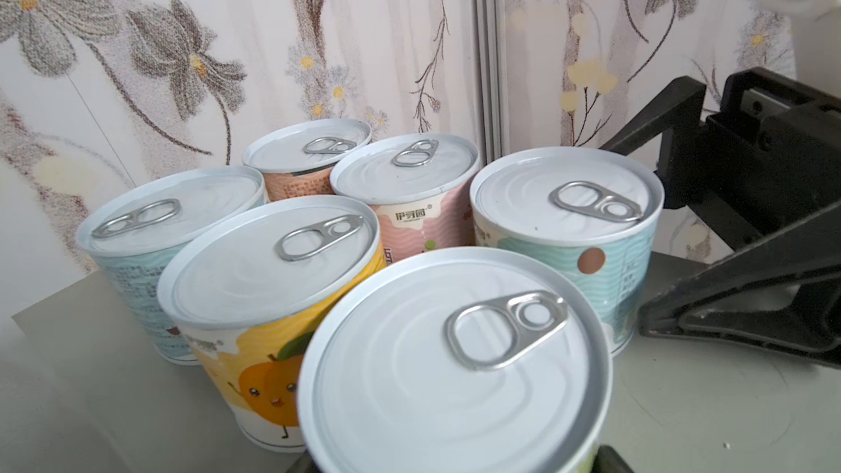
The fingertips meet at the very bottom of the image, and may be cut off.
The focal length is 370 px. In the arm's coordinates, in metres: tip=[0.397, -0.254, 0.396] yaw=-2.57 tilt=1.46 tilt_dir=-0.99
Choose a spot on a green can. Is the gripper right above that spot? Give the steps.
Green can: pixel (457, 374)
Going straight down, the gripper lands at: (456, 459)
Offset right in the picture ~ 0.002 m
Offset up in the picture ~ 0.006 m
Picture right, in the arm's axes = (cos(yaw), sin(yaw)) = (cos(-2.57), sin(-2.57)) = (-0.841, -0.541)
Picture up, in the arm's axes = (-sin(yaw), cos(yaw)) = (0.541, -0.841)
Move = offset right * picture right + offset up * picture up = 0.002 * (-0.841, -0.541) + 0.006 * (0.541, -0.841) = (0.002, -0.006) m
Target = tip + move = (0.397, -0.254) + (0.002, -0.006) = (0.399, -0.260) m
Length of the move = sqrt(0.002**2 + (-0.006)**2) = 0.006 m
Lined up (within 0.02 m)? 0.006 < 0.02, so yes
